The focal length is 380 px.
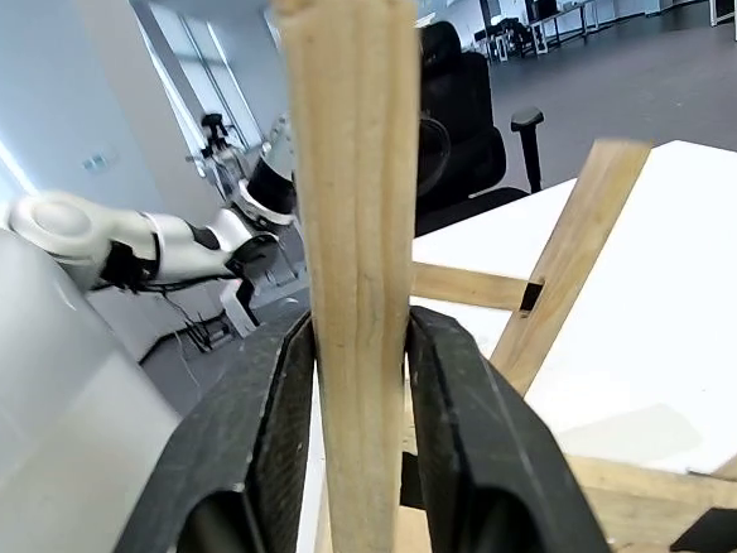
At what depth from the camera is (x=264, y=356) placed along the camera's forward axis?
77mm

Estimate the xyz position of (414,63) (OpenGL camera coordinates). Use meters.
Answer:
(0.009, 0.039, -0.074)

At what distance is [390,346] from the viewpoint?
0.300 feet

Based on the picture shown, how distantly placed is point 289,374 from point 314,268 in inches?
0.99

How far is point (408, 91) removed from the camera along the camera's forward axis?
7.5 centimetres

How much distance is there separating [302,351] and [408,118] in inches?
2.16

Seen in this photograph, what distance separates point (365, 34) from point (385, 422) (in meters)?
0.090

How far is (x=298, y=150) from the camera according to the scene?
0.259ft

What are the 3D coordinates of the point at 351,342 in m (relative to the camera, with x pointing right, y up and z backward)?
(-0.004, -0.016, -0.090)

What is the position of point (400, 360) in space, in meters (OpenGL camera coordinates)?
(0.008, -0.021, -0.095)

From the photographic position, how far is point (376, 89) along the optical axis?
73mm

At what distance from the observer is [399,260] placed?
84 mm

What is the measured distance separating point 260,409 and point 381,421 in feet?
0.167

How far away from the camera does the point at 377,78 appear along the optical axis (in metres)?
0.073

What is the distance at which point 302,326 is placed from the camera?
0.089 meters

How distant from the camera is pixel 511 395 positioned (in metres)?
0.065

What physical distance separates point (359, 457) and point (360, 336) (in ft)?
0.154
